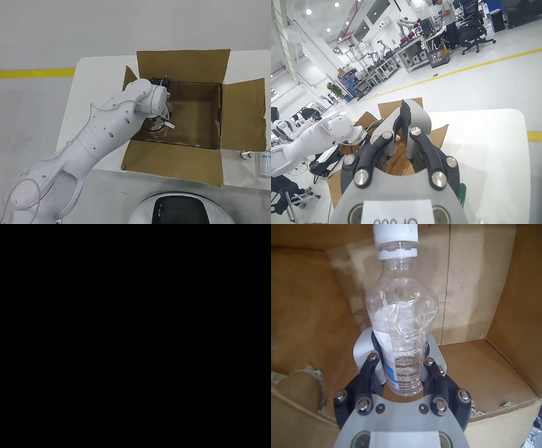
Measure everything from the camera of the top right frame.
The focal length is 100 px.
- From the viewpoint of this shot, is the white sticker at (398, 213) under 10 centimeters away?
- Yep.
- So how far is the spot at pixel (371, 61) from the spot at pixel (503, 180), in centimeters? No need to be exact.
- It comes to 661 centimeters.
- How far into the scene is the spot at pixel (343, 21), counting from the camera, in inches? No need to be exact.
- The spot at pixel (343, 21) sits about 215 inches away.
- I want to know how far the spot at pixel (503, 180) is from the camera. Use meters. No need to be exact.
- Roughly 0.28 meters from the viewpoint.
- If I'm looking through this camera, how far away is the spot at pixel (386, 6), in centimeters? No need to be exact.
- Roughly 471 centimeters.
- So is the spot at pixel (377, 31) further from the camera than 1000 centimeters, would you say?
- Nope.
